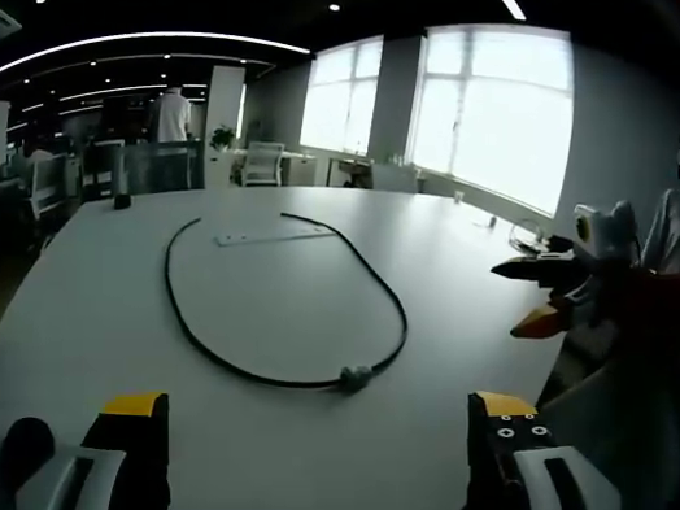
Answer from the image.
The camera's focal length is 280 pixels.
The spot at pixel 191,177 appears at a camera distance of 1.06 m.
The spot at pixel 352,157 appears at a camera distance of 3.93 m.
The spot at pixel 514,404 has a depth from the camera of 0.08 m.
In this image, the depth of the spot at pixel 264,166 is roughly 3.31 m.
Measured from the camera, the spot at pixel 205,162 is 2.93 m away.
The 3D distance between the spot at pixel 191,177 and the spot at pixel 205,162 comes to 2.25 m.
